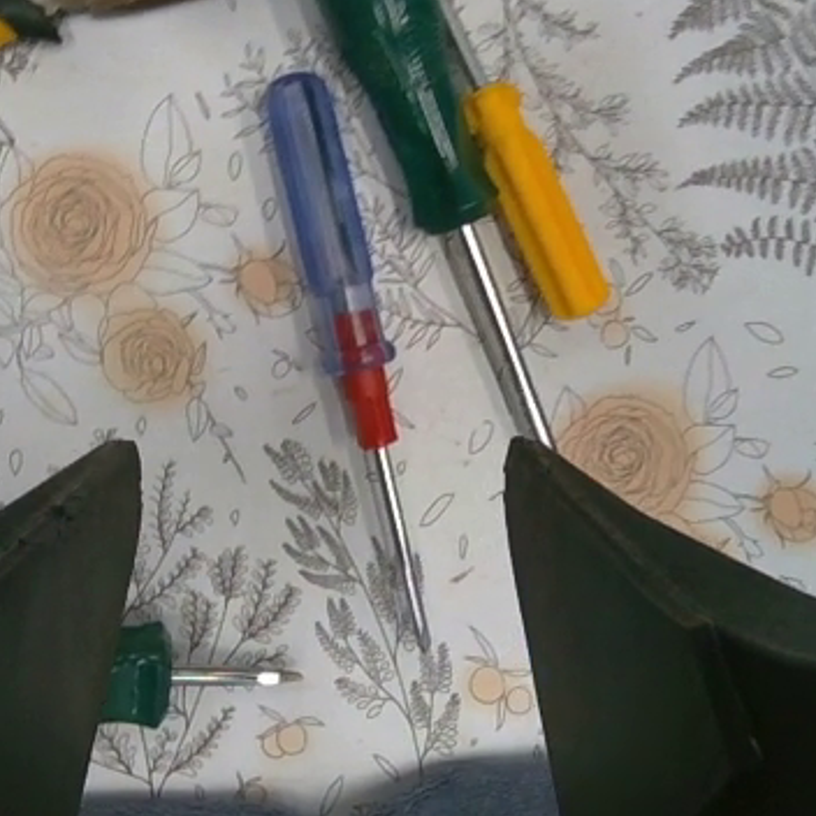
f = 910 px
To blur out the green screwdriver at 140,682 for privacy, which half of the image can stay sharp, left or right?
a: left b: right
b
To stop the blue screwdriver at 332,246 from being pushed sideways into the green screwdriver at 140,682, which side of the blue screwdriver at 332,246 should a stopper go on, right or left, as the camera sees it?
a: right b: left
b
